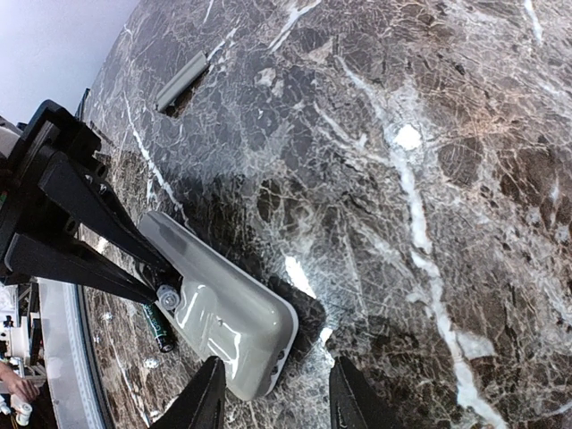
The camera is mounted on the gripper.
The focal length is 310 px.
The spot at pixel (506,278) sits seven centimetres from the camera.
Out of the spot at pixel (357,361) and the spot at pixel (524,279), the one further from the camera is the spot at pixel (357,361).
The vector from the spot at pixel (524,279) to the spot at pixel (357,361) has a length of six centimetres.
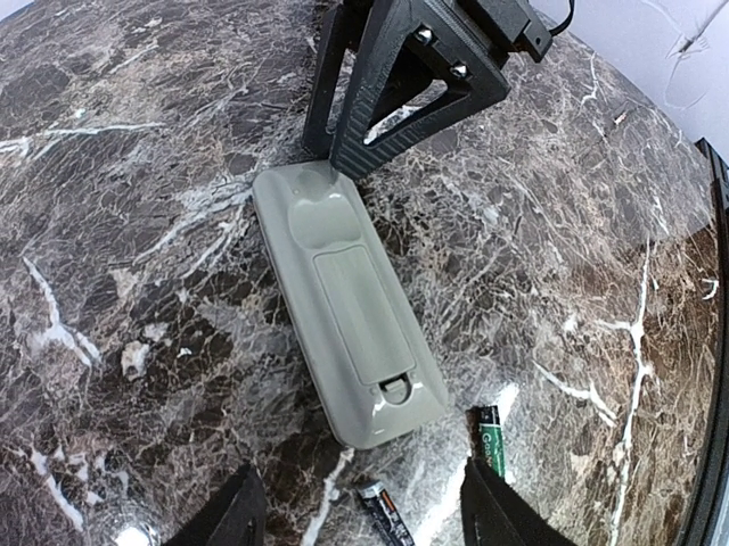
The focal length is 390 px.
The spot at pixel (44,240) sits fifteen centimetres from the camera.
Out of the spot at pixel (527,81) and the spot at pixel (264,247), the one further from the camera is the spot at pixel (527,81).
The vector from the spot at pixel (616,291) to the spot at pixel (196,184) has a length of twenty-seven centimetres.
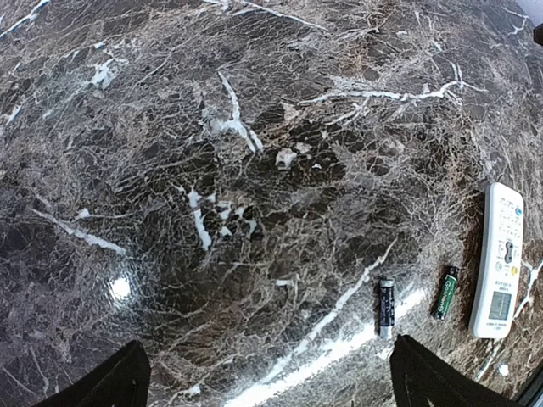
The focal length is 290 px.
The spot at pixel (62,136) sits eighteen centimetres from the camera.
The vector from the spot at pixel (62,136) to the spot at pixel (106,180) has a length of six centimetres.
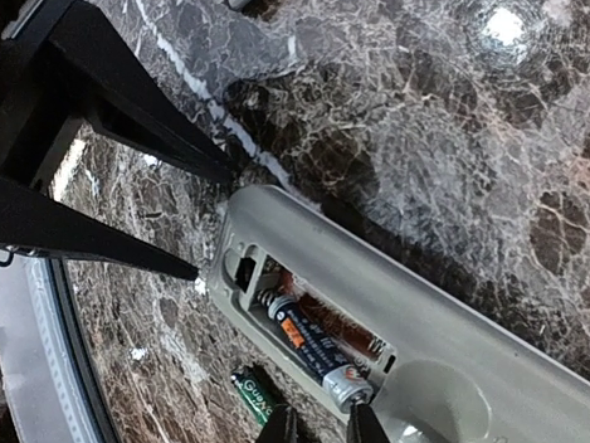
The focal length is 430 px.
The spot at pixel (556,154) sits nine centimetres from the camera.
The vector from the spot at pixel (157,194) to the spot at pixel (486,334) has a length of seventeen centimetres.
